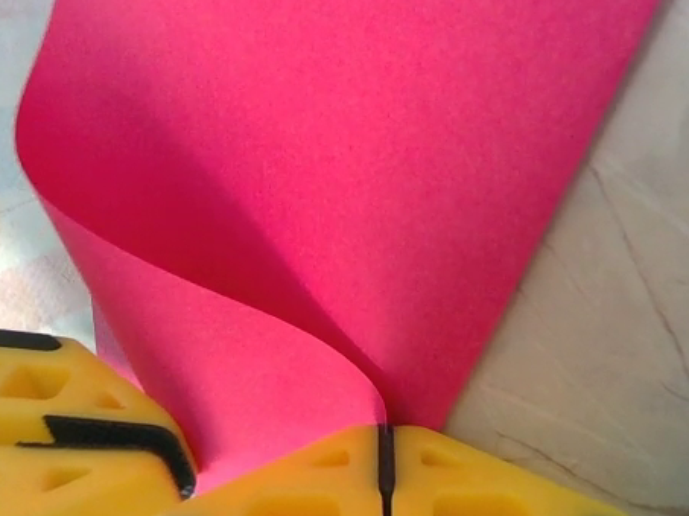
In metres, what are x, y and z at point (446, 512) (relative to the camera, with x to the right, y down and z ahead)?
(0.012, 0.030, 0.071)

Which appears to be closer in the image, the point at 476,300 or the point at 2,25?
the point at 476,300

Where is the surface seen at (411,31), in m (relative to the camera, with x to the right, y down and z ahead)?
(0.007, -0.025, 0.063)

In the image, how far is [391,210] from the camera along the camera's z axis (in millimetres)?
76

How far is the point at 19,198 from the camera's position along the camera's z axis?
0.540 ft

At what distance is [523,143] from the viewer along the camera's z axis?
6.0 centimetres

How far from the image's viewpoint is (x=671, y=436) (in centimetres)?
6.4

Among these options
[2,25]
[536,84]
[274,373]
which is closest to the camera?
[536,84]

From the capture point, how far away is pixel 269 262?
9.6cm

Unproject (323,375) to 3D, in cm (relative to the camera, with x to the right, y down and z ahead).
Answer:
(-0.3, 1.9, 9.7)

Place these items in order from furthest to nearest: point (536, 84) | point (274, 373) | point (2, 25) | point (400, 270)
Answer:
point (2, 25) > point (274, 373) > point (400, 270) > point (536, 84)

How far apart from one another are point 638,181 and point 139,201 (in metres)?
0.09

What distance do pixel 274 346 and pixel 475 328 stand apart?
0.04 metres

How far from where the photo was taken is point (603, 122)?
0.06 meters

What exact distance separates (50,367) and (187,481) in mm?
35

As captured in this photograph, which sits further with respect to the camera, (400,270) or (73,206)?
(73,206)

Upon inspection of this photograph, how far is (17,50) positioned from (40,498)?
0.307 ft

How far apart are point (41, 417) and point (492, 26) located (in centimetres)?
9.1

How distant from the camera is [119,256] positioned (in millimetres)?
108

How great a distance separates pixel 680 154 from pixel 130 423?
91 millimetres

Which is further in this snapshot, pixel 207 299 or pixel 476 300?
pixel 207 299

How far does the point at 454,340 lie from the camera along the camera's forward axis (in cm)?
7.9

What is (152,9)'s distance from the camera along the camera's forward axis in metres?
0.09
